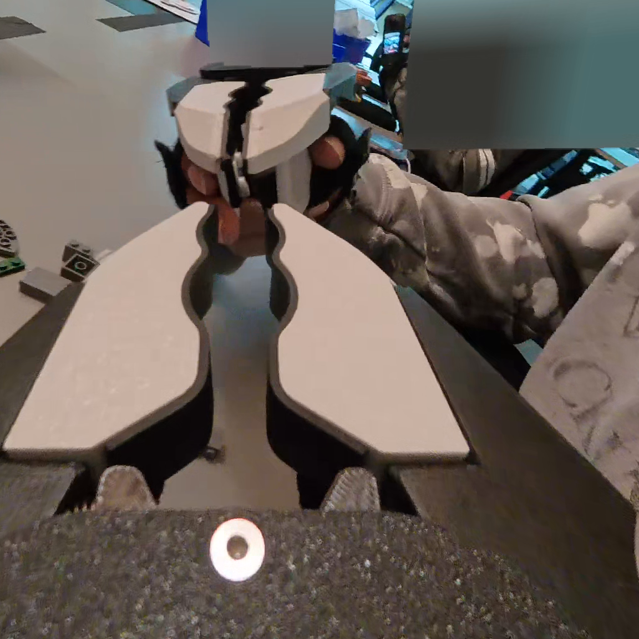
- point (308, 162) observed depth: 20 cm.
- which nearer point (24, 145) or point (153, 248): Point (153, 248).
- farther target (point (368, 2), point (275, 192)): Point (368, 2).
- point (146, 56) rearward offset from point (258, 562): 54 cm.
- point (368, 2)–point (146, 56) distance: 427 cm.
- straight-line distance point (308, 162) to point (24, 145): 27 cm.
